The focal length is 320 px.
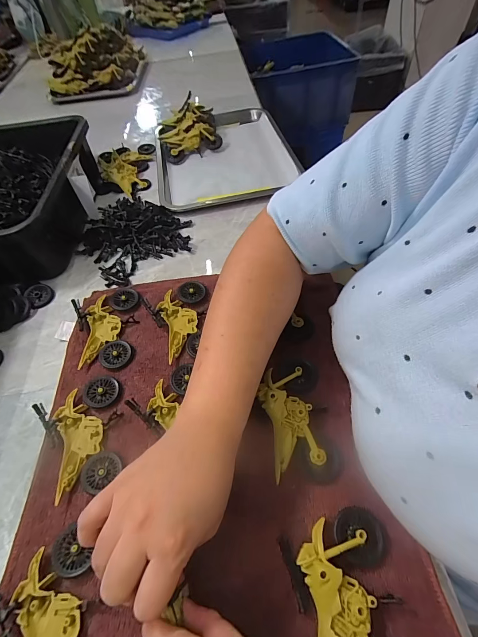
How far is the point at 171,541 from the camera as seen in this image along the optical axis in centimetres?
18.8

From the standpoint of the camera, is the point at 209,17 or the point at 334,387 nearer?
the point at 334,387

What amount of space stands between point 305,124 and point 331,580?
150.3cm

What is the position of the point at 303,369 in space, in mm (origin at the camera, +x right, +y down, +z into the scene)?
(68, 54, 333)

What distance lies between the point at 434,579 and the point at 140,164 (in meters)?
0.765

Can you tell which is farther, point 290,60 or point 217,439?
point 290,60

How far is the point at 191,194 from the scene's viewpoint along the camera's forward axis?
606 mm

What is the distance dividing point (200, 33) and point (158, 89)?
63.8 cm

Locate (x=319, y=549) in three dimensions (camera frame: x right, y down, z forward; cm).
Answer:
(6.0, 17.4, 23.6)

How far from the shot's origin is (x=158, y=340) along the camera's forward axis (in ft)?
1.274

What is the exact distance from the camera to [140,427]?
32.2 centimetres

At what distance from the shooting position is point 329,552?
0.234 meters

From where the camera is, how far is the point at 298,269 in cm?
30.8

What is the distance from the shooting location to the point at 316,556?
23.3 cm

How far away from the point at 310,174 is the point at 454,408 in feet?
0.713

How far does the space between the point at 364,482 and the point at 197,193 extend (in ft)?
1.784

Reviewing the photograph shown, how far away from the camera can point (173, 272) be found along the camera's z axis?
0.465 metres

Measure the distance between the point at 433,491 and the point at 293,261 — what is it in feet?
0.683

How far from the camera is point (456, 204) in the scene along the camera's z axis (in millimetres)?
197

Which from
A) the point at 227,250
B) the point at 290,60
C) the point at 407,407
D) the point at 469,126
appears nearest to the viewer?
the point at 469,126

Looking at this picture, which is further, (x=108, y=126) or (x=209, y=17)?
(x=209, y=17)

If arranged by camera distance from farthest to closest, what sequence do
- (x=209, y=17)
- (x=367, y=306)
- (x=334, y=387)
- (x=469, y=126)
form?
(x=209, y=17)
(x=334, y=387)
(x=367, y=306)
(x=469, y=126)

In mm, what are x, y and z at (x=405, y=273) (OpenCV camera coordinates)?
(121, -32, 228)
